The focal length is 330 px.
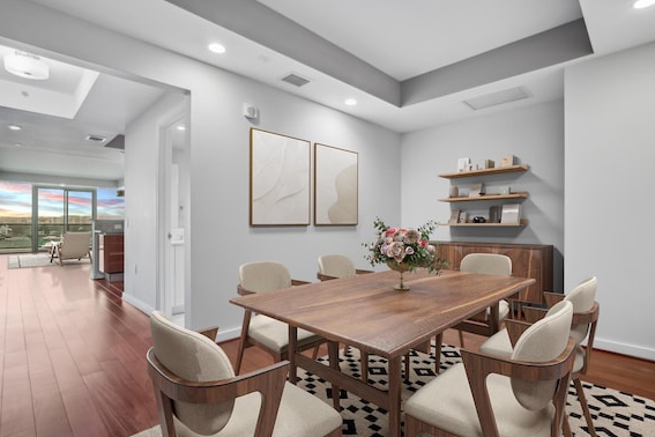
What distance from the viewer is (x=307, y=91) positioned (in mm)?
3828

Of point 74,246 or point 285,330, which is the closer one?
point 285,330

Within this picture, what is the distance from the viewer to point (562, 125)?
408cm

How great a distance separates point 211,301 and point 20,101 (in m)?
3.98

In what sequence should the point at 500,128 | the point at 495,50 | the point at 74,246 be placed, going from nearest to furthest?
1. the point at 495,50
2. the point at 500,128
3. the point at 74,246

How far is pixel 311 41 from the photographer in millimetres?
3282

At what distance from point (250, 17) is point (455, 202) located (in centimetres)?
361

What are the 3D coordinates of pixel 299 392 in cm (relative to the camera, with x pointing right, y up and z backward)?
(-11, -67, -126)

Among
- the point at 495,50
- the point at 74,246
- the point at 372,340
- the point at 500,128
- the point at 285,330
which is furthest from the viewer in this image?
the point at 74,246

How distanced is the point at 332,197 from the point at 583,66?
112 inches

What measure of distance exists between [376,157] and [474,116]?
149cm

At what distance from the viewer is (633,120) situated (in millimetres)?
2878

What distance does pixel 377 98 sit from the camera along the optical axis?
4.03m

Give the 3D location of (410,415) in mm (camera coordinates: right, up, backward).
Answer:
(306, -725, -1192)

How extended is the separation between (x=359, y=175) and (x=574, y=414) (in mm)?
3510

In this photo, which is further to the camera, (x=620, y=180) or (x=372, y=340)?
(x=620, y=180)

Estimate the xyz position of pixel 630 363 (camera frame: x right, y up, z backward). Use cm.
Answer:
(253, -121, -272)

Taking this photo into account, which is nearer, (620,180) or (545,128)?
(620,180)

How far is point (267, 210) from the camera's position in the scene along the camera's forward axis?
3.60 m

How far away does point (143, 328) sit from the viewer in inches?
139

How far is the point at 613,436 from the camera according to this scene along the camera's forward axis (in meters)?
1.72

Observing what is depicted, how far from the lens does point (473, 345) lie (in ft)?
10.1

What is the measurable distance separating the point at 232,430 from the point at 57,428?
1512 millimetres
